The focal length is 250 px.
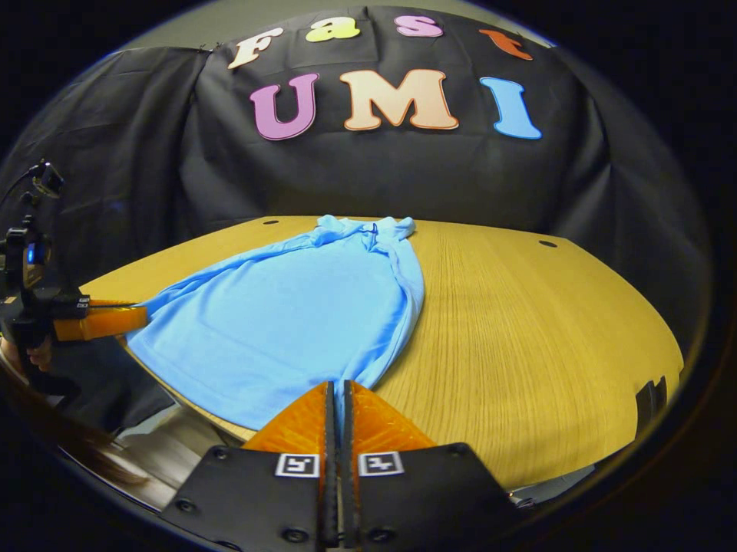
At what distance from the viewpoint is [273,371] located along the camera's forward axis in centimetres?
16.1

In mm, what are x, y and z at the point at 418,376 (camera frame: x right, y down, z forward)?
(38, 82, 163)

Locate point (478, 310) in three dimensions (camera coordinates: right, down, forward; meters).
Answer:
(0.120, 0.041, 0.245)

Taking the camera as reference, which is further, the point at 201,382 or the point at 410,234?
the point at 410,234

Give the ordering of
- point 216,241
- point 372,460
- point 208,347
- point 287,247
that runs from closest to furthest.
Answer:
point 372,460 < point 208,347 < point 287,247 < point 216,241

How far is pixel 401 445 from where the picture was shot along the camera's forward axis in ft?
0.250

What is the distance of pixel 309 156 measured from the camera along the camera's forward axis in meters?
0.717

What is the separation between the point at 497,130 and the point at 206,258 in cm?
89.1

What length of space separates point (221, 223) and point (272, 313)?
85.3 centimetres

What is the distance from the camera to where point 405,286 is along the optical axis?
27.7 centimetres

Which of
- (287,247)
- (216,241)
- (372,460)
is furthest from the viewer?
(216,241)

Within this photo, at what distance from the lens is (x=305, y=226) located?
641 mm

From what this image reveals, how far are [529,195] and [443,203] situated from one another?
11.93 inches

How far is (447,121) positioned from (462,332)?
28.67 inches

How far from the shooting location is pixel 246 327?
0.210 meters

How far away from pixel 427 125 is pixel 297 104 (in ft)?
1.461

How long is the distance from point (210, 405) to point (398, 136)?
32.12 inches

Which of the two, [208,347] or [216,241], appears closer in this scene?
[208,347]

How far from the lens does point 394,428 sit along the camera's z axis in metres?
0.090

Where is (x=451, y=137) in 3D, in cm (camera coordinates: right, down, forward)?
(26.7, -47.8, 61.0)

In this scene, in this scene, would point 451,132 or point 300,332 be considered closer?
point 300,332

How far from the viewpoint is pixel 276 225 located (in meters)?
0.663

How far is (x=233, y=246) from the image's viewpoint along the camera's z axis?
1.565 feet
